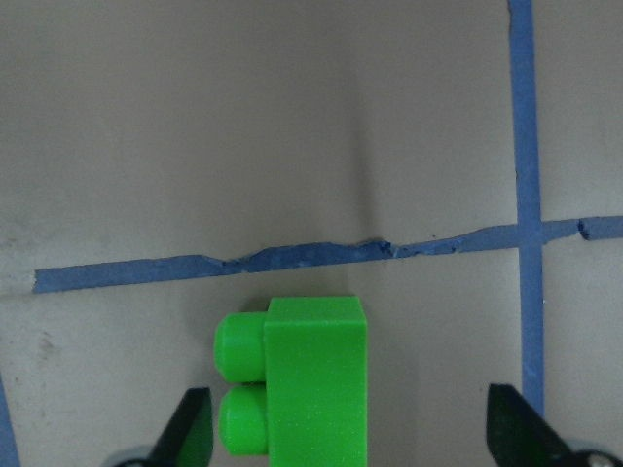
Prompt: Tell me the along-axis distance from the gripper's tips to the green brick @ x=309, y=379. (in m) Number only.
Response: 0.007

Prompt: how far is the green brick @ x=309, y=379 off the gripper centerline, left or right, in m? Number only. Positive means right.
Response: -0.013

